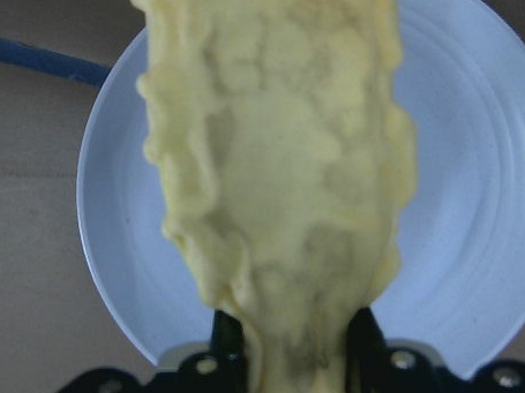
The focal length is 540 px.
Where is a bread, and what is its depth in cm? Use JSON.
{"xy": [276, 160], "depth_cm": 12.1}
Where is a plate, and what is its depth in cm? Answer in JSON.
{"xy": [489, 182], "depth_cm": 23.8}
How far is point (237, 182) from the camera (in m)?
0.120
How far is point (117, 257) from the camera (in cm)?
22.6
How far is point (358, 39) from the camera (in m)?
0.123
